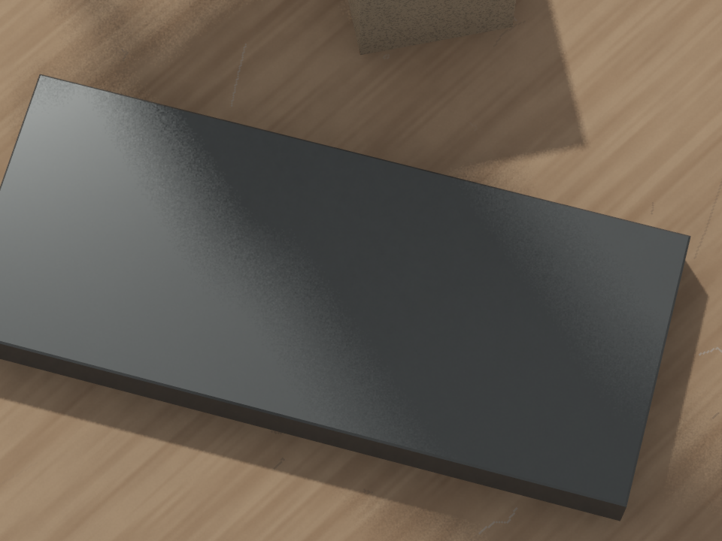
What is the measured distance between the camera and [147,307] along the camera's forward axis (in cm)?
83.0

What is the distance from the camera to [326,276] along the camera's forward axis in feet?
2.735

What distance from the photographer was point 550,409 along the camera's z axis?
0.816 meters

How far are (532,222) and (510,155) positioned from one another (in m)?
0.043

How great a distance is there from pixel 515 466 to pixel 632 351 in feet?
0.201

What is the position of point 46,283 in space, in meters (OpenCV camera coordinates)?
(-0.115, 0.005, 0.833)

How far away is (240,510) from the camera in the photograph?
2.713 feet

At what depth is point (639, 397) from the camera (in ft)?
2.681

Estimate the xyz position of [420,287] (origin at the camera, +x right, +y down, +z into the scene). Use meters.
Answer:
(0.022, 0.006, 0.832)

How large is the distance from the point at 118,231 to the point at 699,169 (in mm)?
223

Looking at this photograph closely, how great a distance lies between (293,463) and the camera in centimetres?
83.3

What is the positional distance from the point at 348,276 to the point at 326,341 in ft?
0.086

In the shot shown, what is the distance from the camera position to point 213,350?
824 mm

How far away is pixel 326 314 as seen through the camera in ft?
2.718

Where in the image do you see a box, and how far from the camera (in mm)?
[334,295], 831 mm
